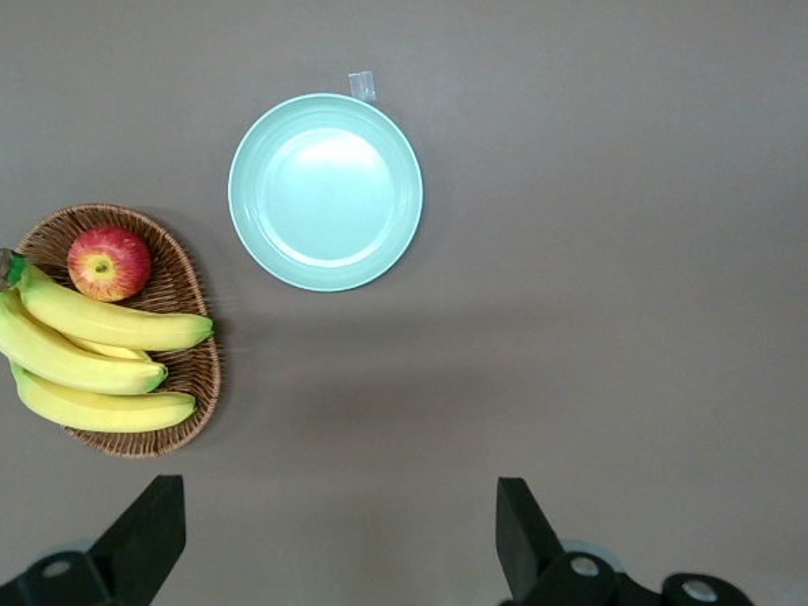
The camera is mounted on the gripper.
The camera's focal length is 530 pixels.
Sharing only one half of the picture, right or left, which half would mostly leave out the red apple?
A. right
B. left
Answer: A
Starting at the middle of the photo, does the path to the red apple head towards or away from the right border?
A. towards
B. away from
Answer: B
